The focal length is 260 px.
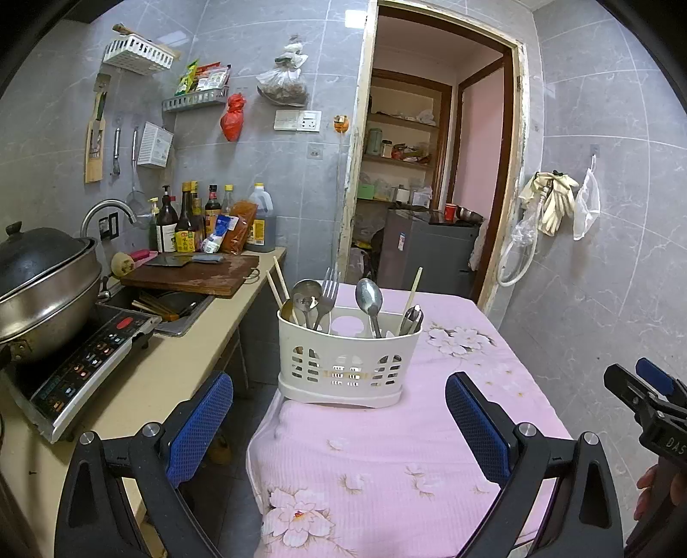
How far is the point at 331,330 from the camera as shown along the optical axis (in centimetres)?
38.2

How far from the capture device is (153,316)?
14.80 inches

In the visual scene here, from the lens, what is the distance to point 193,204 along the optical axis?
0.828m

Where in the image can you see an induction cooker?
(82, 365)

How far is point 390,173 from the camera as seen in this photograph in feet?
6.990

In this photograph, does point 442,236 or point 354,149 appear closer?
point 354,149

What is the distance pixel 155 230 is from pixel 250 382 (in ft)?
2.979

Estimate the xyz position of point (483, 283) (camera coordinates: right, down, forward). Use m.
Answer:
(0.701, -0.077, 1.151)

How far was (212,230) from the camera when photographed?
35.82 inches

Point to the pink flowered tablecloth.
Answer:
(430,434)

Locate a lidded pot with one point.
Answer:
(43,278)

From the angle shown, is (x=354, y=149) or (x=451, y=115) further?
(x=451, y=115)

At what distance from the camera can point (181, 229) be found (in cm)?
76.9

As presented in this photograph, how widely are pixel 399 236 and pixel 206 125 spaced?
3.939 ft

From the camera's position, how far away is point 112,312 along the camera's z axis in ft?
1.180

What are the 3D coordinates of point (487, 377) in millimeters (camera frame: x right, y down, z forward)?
(283, 149, 433)

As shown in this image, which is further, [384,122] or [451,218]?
[384,122]

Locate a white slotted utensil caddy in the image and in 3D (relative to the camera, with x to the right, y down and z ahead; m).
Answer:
(346, 356), at (0.009, 0.070, 0.318)

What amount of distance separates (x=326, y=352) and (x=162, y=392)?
0.255 meters

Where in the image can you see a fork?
(329, 285)

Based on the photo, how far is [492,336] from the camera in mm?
574

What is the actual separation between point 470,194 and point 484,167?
252 millimetres

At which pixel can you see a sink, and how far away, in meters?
(172,304), 0.574 meters
